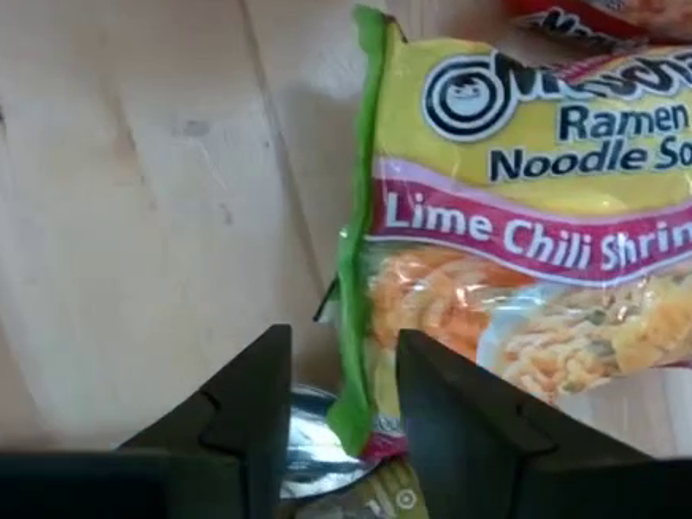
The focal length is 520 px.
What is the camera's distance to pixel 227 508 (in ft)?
0.164

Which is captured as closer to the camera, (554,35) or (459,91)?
(459,91)

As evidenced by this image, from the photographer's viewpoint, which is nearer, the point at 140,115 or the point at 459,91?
the point at 459,91

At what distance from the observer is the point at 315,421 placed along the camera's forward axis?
14.4 cm

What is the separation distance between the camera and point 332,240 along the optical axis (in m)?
0.164

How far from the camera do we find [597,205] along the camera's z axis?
0.133 metres

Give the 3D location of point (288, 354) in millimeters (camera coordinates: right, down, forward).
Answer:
(-10, 17, 91)

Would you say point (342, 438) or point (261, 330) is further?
point (261, 330)

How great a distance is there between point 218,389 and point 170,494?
3.9cm

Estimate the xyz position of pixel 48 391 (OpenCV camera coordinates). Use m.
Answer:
(-0.087, 0.038, 0.142)

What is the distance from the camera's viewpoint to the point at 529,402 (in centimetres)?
7.3

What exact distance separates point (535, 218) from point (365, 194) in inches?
1.65

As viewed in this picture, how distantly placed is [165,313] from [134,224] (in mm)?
28

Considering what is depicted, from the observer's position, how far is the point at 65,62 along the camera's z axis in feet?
0.444

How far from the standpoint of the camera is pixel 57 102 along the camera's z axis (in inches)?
5.34

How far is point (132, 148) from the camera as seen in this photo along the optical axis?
5.62 inches

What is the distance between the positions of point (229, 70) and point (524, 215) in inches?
3.61

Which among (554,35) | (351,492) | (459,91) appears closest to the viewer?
(459,91)

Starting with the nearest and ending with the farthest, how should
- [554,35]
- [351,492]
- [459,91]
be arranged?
[459,91], [351,492], [554,35]

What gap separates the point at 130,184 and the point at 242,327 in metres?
0.054

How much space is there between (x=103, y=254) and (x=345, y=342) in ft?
0.245

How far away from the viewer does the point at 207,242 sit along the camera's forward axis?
15.2cm

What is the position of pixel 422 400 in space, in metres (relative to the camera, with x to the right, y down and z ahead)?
(0.013, 0.024, 0.087)
